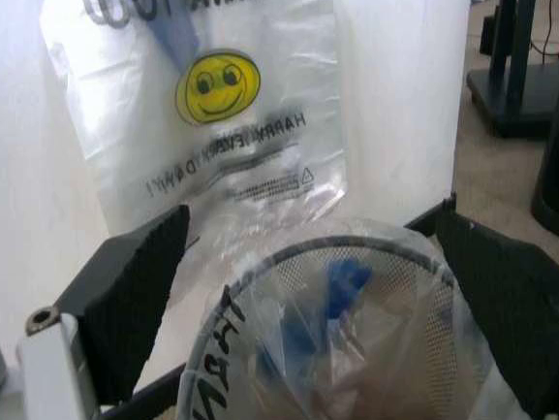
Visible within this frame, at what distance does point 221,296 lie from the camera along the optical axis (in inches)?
10.78

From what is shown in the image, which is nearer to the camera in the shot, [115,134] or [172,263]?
[172,263]

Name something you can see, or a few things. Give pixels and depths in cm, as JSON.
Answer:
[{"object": "bag", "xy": [335, 321], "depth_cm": 31.9}]

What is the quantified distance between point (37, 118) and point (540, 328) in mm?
425

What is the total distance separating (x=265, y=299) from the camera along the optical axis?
11.64 inches

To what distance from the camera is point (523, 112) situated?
3.095 ft

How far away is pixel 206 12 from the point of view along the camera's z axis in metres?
0.366

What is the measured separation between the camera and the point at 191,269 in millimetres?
405

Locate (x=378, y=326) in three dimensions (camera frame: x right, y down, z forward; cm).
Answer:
(9.9, 8.7, 31.1)

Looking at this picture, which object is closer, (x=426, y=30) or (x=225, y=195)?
(x=225, y=195)

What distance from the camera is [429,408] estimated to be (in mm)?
283

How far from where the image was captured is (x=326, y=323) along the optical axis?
319mm

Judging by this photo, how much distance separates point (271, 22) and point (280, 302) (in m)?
0.250

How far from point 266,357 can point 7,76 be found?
0.330 m

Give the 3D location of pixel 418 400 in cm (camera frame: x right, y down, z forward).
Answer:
(13.1, 13.5, 29.2)

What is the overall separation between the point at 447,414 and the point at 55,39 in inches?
16.67

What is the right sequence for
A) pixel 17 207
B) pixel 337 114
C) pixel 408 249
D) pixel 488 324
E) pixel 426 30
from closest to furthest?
pixel 488 324 → pixel 408 249 → pixel 17 207 → pixel 337 114 → pixel 426 30

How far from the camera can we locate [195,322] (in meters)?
0.501
